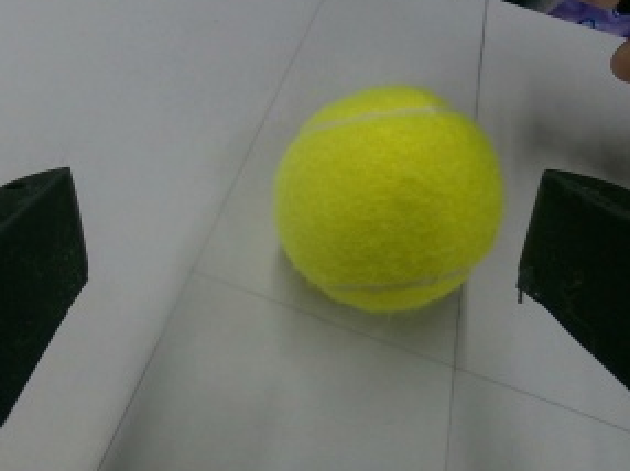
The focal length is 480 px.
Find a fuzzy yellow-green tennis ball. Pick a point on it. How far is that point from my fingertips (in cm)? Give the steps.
Where the fingertips would meet: pixel (293, 210), depth ≈ 10.8 cm
Fuzzy yellow-green tennis ball: pixel (388, 177), depth ≈ 11.6 cm
Ahead = object depth − fingertip depth = 11.6 − 10.8 = 0.8 cm
Right of the fingertips ≈ 2.4 cm
Down from the fingertips ≈ -0.9 cm
Straight-line distance = √(ahead² + right² + down²) = √(0.8² + 2.4² + (-0.9)²) = 2.7 cm
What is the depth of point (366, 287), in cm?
12.8
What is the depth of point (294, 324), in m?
0.156
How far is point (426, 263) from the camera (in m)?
0.119
